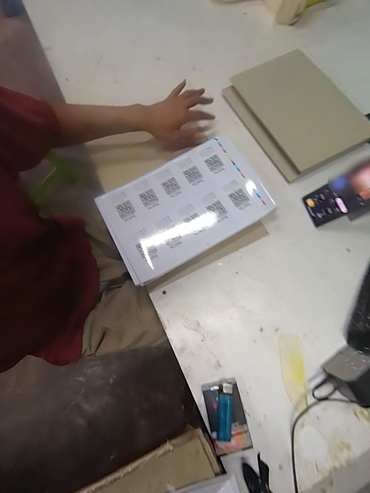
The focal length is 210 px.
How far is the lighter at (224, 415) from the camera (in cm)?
34.9
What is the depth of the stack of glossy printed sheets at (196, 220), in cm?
44.5
